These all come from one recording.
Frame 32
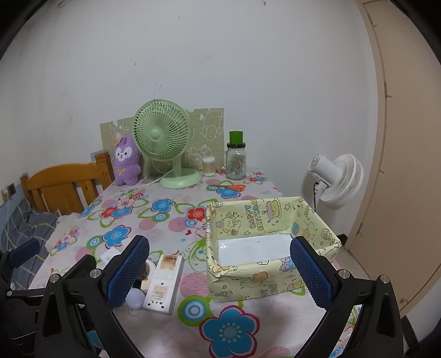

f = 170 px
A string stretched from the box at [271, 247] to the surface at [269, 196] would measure 23.8 cm.
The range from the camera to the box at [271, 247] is 32.6 cm.
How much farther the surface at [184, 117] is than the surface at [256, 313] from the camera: 28.4 cm.
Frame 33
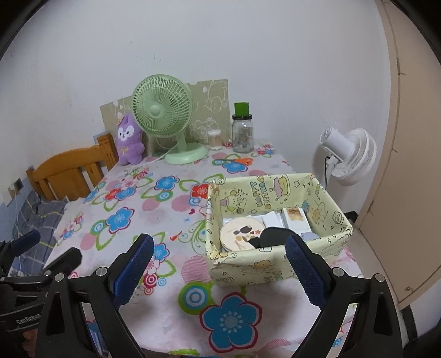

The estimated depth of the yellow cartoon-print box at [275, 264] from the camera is 17.5 cm.
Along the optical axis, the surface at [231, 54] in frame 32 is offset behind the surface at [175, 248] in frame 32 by 22.8 cm.
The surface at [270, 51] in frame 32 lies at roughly 56.8 cm from the camera.
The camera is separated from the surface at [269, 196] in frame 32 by 53.7 cm.
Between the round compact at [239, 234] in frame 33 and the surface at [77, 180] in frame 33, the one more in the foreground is the round compact at [239, 234] in frame 33.
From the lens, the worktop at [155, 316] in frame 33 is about 18.7 cm away.
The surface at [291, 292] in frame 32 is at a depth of 22.8 cm.
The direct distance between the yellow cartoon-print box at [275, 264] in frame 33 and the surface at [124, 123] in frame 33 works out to 73.7 cm.
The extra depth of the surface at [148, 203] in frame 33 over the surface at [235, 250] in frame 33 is 18.7 cm.
